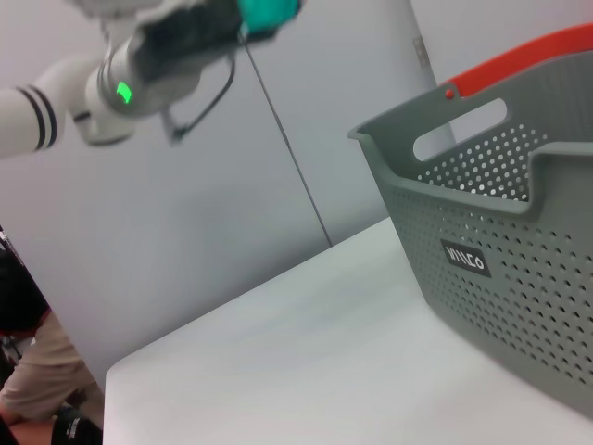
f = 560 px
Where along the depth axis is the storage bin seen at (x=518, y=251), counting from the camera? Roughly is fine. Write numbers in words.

three hundred forty-two millimetres

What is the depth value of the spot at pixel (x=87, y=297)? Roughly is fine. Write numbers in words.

seven hundred eighty-one millimetres

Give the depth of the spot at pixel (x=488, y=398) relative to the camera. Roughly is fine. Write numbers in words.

four hundred twenty-eight millimetres

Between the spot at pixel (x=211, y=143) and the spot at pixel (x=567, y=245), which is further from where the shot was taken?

the spot at pixel (x=211, y=143)

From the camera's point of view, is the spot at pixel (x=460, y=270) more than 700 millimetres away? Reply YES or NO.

NO

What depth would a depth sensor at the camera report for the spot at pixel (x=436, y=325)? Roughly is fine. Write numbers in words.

five hundred forty-three millimetres

